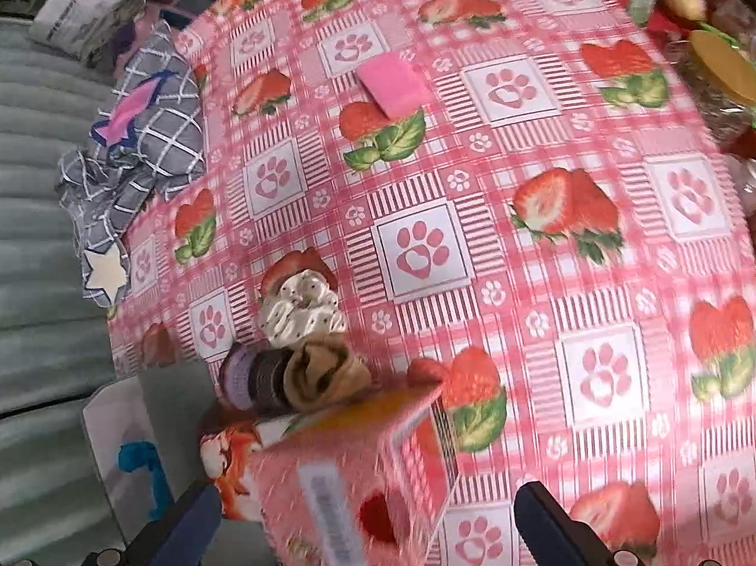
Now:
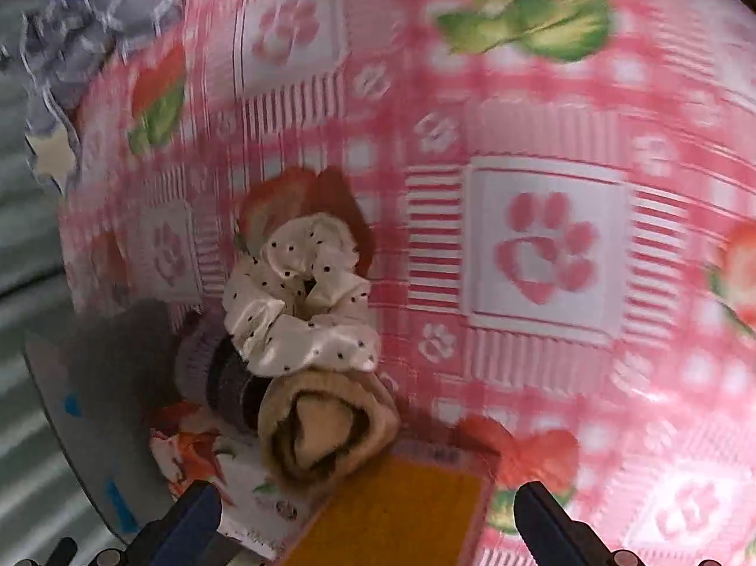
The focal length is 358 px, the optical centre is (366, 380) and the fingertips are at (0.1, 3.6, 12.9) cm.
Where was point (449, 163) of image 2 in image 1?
[364, 228]
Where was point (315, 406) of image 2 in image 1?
[315, 349]
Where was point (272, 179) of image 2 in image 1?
[277, 262]
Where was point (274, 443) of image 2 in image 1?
[294, 378]
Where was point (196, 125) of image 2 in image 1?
[226, 239]
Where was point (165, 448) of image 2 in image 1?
[213, 446]
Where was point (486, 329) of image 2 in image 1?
[404, 303]
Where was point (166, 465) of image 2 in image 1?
[213, 462]
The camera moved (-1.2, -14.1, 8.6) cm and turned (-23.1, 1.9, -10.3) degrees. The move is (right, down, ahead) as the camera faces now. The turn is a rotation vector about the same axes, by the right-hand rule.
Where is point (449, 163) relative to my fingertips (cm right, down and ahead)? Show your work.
In image 1: (364, 228)
Lens distortion: significant, but it mostly cancels in the depth
Corrected for the turn = (364, 228) rotated by (23.1, -1.9, 10.3) degrees = (401, 11)
Shift in y = 11 - 163 = -152 px
Pixels from centre = 11 - 380 = -369 px
Depth = (focal length * move down - pixels from centre * move ahead) / shift = (358 * (-14.1) - (-369) * 8.6) / (-152) = (-5047.8 - (-3173.4)) / (-152) = -1874.4 / (-152) = 12.3 cm
Right of the camera ~ 3.4 cm
Down from the camera ~ -8.8 cm
Offset = (right, down, depth) - fingertips = (3.4, -8.8, 12.3) - (0.1, 3.6, 12.9) = (3.3, -12.4, -0.6) cm
Would the fingertips close on that exact spot? no
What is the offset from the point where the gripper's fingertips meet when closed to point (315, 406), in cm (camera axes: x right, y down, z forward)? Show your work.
In image 1: (315, 349)
Lens distortion: small
Corrected for the turn = (315, 349) rotated by (23.1, -1.9, 10.3) degrees = (317, 178)
Shift in y = 178 - 406 = -228 px
Pixels from centre = 178 - 380 = -202 px
Depth = (focal length * move down - pixels from centre * move ahead) / shift = (358 * (-14.1) - (-202) * 8.6) / (-228) = (-5047.8 - (-1737.2)) / (-228) = -3310.6 / (-228) = 14.5 cm
Right of the camera = (x - centre x) * depth / focal length = (315 - 366) * 14.5 / 358 = -2.1 cm
Down from the camera = (y - centre y) * depth / focal length = (406 - 380) * 14.5 / 358 = 1.1 cm
Offset = (right, down, depth) - fingertips = (-2.1, 1.1, 14.5) - (0.1, 3.6, 12.9) = (-2.2, -2.5, 1.6) cm
Would the fingertips close on that exact spot? no
